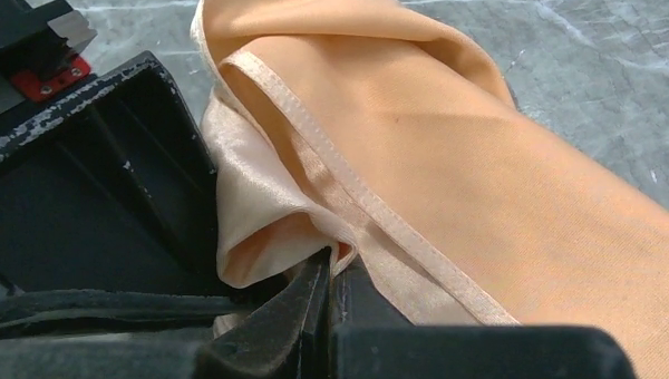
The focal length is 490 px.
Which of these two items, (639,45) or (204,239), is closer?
(204,239)

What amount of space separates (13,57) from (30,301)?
2.04 inches

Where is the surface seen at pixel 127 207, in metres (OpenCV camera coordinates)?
(-0.051, 0.005, 0.122)

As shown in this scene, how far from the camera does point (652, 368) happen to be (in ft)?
0.435

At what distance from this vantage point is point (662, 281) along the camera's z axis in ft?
0.456

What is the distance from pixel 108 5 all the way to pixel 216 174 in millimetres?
167

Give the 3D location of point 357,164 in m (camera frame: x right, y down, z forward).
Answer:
(0.008, -0.009, 0.171)

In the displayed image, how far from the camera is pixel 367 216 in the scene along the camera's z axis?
16.9 cm

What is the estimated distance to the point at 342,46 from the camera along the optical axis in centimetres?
18.5

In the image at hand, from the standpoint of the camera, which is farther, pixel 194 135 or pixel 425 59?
pixel 425 59

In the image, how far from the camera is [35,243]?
103mm

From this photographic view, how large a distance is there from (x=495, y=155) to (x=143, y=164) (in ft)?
0.362

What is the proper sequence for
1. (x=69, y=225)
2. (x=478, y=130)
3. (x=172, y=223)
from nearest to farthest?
1. (x=69, y=225)
2. (x=172, y=223)
3. (x=478, y=130)

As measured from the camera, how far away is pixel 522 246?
0.506ft

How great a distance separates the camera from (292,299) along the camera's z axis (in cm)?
10.3

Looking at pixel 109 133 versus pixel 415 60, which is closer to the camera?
pixel 109 133

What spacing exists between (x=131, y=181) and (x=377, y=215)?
8.0cm

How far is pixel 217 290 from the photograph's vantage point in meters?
0.138

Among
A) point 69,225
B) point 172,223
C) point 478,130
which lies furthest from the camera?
point 478,130

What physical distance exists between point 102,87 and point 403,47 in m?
0.109

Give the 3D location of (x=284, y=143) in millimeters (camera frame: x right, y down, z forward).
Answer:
(-18, -16, 175)

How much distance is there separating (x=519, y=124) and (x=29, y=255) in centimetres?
14.5

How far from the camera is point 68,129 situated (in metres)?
0.110
